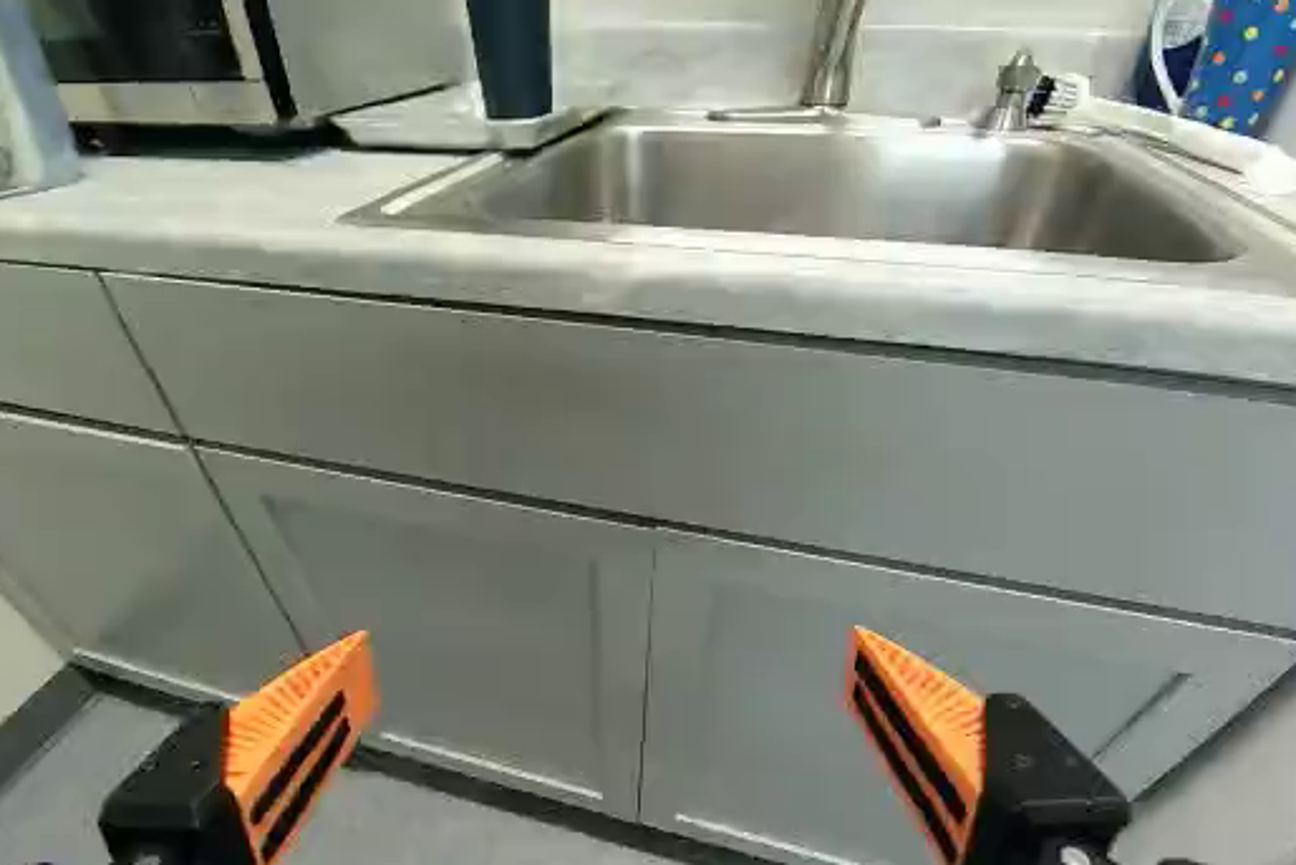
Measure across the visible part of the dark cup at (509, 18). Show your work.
Physical span ~ 7.1 cm
Edge pixels: (470, 20), (548, 17)
Span in the image = sqrt((548 - 470)**2 + (20 - 17)**2) = 78 px
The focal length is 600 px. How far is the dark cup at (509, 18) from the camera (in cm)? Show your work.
Depth = focal length * physical span / span in the image = 600 * 7.1 / 78 = 54.6 cm
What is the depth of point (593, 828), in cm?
88.6
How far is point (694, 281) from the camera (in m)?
0.34
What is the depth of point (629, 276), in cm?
34.9
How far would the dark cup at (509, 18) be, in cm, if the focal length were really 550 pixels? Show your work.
Depth = focal length * physical span / span in the image = 550 * 7.1 / 78 = 50.1 cm
